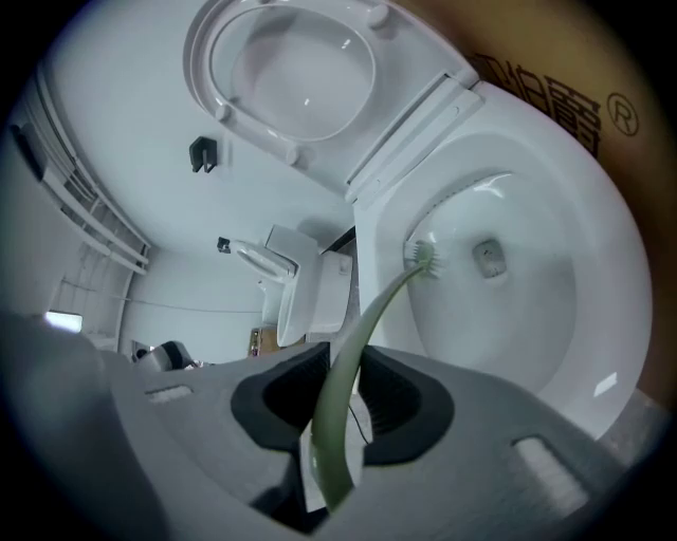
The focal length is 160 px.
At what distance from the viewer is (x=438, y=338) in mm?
246

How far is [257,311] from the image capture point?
7.918 ft

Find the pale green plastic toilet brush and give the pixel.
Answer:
(367, 312)

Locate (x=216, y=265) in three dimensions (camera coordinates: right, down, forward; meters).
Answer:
(-2.046, -0.003, 2.209)

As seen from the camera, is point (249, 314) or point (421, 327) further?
point (249, 314)

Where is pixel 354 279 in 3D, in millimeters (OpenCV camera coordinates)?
(92, 98, 1145)

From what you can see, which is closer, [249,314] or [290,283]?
[290,283]

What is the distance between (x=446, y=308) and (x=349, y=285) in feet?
2.884

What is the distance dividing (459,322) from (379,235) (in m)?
0.244

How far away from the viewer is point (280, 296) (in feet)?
6.627

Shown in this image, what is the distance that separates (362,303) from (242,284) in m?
2.688

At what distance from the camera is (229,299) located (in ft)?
7.318

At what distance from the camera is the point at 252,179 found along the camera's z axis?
0.775 meters

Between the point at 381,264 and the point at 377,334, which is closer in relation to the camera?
the point at 377,334

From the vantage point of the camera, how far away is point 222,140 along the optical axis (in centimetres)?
53.4

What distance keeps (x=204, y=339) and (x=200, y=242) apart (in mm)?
1540

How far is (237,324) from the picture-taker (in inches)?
87.18

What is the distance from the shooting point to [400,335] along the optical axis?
21.3 cm
